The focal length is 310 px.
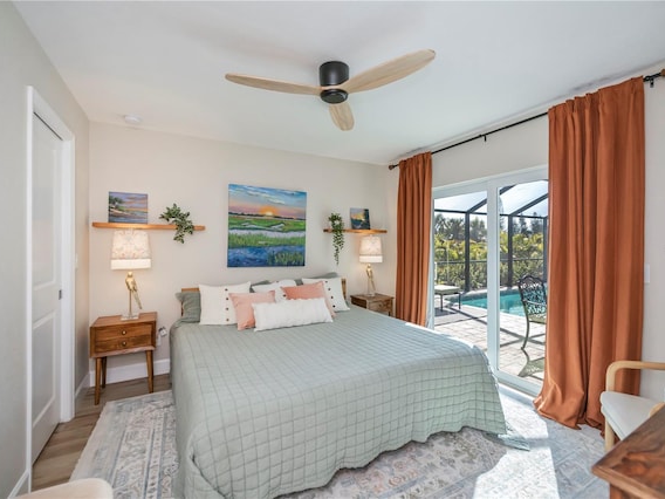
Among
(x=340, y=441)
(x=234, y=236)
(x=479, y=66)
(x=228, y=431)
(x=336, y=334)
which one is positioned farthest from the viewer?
(x=234, y=236)

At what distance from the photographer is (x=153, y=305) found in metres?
3.21

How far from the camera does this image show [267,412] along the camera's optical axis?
1515mm

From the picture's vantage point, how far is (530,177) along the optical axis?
2.83 meters

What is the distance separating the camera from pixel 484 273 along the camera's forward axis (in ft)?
10.8

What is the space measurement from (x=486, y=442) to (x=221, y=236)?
3.08 meters

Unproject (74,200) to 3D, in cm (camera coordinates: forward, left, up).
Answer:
(246, 206, 39)

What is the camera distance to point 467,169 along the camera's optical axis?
3.33 m

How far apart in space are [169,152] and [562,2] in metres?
3.37

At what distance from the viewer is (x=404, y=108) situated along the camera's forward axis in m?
2.69

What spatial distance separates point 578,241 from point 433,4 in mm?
1977

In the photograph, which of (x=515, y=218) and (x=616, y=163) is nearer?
(x=616, y=163)

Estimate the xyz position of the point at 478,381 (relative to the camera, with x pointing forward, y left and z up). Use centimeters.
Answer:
(219, -103, -93)

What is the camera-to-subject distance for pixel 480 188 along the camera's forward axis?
3.30 metres

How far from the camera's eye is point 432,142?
3.58 metres

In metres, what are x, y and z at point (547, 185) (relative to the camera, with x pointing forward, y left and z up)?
(2.72, -1.88, 0.56)

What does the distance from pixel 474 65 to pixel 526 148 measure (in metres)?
1.13

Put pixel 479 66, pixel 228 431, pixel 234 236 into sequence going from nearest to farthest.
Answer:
pixel 228 431 → pixel 479 66 → pixel 234 236

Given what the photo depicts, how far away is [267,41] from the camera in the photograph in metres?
1.82

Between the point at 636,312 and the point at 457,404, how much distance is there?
4.41ft

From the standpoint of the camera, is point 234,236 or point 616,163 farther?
point 234,236

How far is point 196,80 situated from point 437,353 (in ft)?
8.51

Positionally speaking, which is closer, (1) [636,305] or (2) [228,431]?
(2) [228,431]
